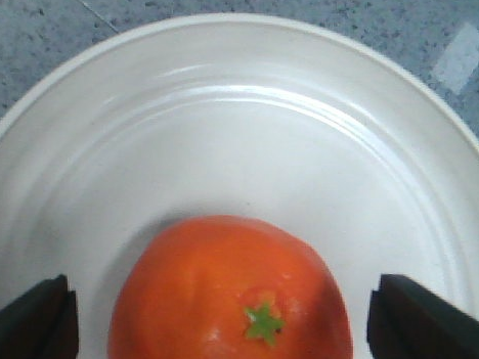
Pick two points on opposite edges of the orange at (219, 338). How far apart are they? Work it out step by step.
Physical span ≈ 6.5 cm
Endpoints: (110, 338), (350, 338)
Span in the image = 350 - 110 = 240 px
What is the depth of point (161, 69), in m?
0.184
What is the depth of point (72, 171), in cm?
18.3
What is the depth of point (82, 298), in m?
0.174
